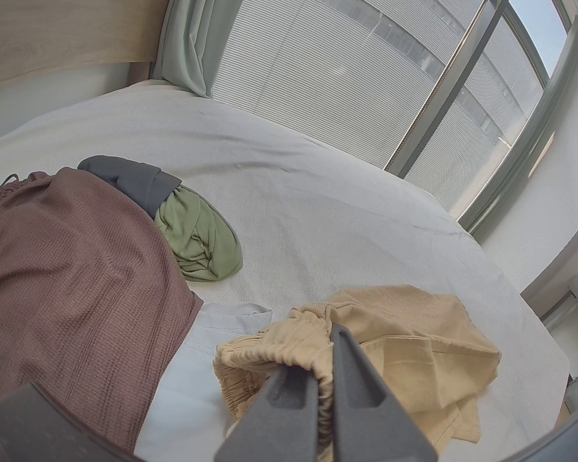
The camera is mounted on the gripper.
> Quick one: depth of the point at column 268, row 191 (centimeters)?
45.1 cm
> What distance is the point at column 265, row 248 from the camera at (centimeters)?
32.5 cm
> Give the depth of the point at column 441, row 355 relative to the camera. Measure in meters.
0.195 m
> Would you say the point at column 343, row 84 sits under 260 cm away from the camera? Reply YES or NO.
YES
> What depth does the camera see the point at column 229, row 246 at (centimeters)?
26.9 cm
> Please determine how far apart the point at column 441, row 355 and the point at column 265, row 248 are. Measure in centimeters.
28.3 cm
